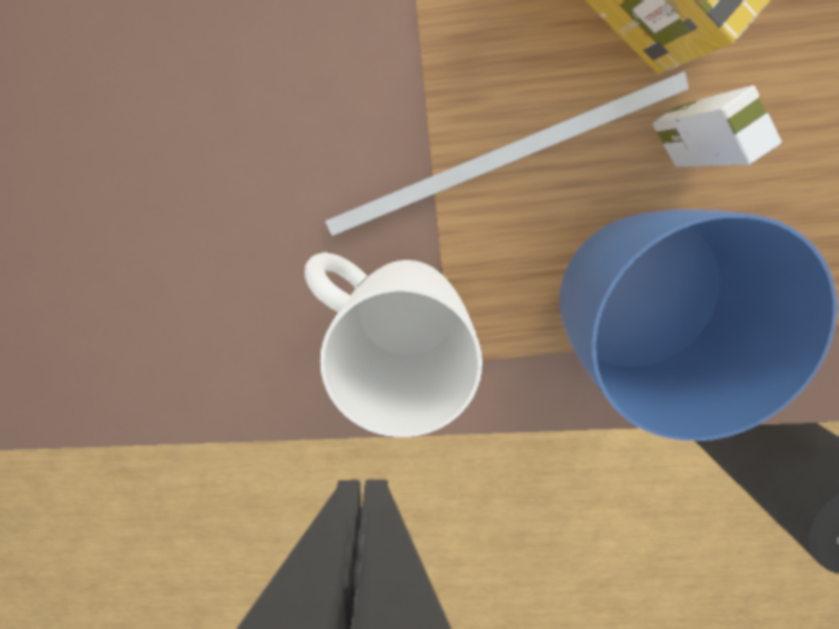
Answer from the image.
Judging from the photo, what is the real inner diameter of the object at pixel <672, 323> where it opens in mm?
118
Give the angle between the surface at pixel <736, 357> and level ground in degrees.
85
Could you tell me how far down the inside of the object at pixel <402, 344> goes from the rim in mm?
93
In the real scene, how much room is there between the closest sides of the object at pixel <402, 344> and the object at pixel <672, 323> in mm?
58
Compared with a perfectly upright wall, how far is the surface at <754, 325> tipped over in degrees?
5
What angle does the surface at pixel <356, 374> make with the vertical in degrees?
2
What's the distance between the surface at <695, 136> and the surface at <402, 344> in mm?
210
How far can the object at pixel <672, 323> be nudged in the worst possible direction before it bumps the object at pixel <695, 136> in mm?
23
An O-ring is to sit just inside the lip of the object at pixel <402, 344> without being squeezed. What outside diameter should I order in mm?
74
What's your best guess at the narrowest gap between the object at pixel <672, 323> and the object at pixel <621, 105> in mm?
58
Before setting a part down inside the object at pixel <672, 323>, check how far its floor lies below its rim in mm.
81
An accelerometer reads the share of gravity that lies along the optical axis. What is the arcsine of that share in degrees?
73
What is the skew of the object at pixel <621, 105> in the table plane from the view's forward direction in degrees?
68
